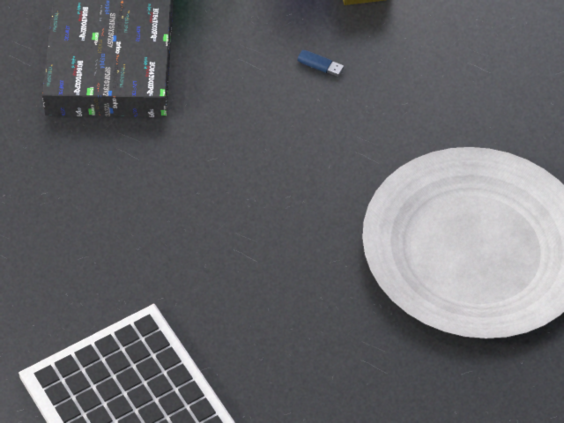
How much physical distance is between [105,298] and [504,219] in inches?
14.40

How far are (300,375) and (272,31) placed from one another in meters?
0.388

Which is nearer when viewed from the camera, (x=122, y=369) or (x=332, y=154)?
(x=122, y=369)

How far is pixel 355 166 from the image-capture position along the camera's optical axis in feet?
4.908

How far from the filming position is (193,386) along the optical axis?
1341 millimetres

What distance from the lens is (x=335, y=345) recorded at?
4.547 feet

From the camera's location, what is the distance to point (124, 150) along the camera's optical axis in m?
1.502

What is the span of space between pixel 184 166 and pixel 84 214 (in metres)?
0.104

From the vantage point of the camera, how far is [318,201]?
4.831ft

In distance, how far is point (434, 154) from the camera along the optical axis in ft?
4.859

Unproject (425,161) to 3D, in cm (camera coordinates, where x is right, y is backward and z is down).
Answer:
(13.1, -147.8, -4.6)

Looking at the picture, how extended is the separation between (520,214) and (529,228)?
1.7 centimetres

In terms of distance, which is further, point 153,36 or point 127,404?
point 153,36

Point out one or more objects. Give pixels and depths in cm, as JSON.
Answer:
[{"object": "plug", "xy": [320, 63], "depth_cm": 155.6}]

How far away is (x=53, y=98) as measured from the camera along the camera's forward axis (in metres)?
1.502

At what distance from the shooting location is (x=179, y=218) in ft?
4.787

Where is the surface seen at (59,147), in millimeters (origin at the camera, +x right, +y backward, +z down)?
(-207, -1503, -60)

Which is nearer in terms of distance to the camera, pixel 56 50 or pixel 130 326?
pixel 130 326
